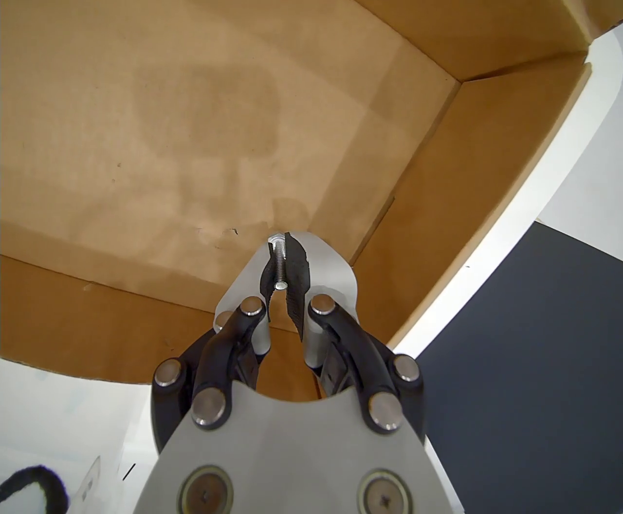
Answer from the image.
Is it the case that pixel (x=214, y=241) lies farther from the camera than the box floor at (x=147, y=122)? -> Yes
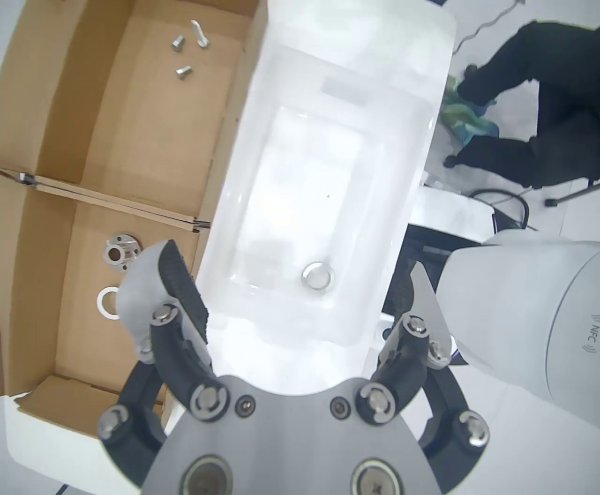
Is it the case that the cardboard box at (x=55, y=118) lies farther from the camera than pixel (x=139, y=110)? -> No
